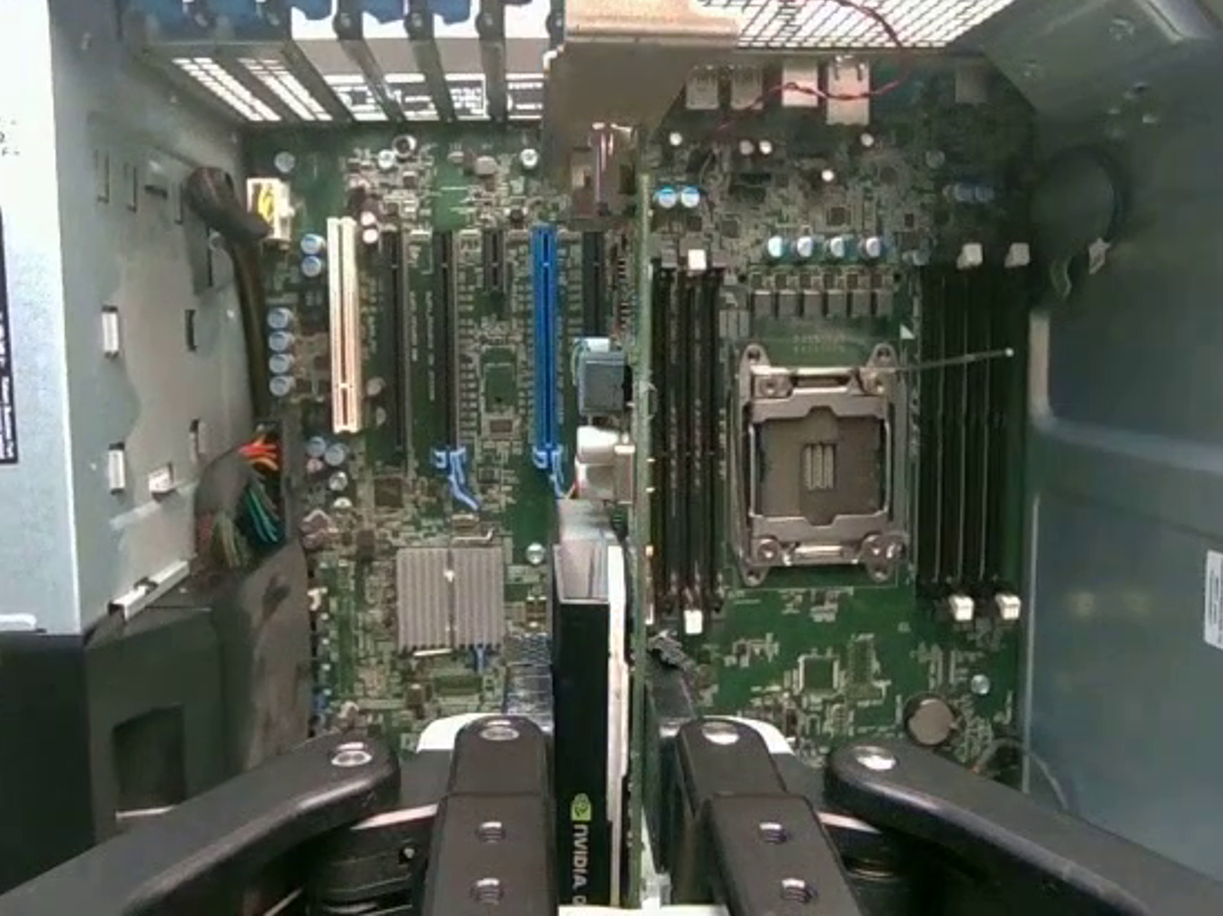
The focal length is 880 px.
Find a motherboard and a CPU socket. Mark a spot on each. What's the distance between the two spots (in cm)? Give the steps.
Motherboard: pixel (745, 337), depth ≈ 36.9 cm
CPU socket: pixel (814, 442), depth ≈ 37.1 cm
Offset in the image plane ≈ 5.3 cm
Depth offset = 37.1 − 36.9 = 0.2 cm
Total distance = √(offset in the image plane² + depth offset²) = √(5.3² + 0.2²) = 5.3 cm
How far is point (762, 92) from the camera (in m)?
0.349
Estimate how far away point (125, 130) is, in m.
0.254
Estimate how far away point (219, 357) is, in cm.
33.0
